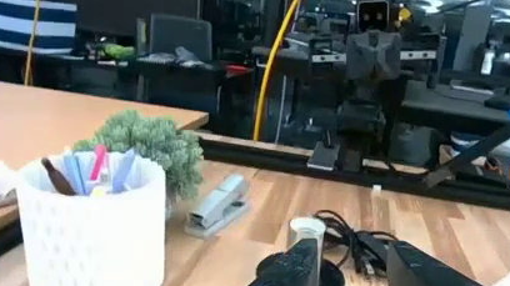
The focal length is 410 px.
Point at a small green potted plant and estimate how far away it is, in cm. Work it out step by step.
Pixel: (149, 135)
Edge pixels: (105, 121), (197, 186)
Size in the image = √((197 − 105)² + (186 − 121)²) = 113 px
Real size ≈ 13.0 cm
Distance = focal length × real size / size in the image = 410 × 13.0 / 113 = 47.2 cm
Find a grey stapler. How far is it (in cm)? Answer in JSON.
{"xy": [221, 207], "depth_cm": 54.2}
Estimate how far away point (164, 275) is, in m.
0.433
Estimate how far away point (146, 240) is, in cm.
36.1
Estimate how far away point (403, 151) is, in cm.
112.2
